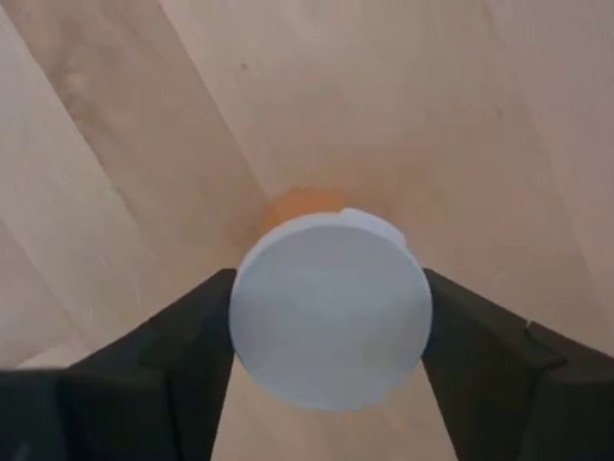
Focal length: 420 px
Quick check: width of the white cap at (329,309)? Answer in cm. 4.2 centimetres.
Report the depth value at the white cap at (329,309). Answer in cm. 8.9 centimetres.
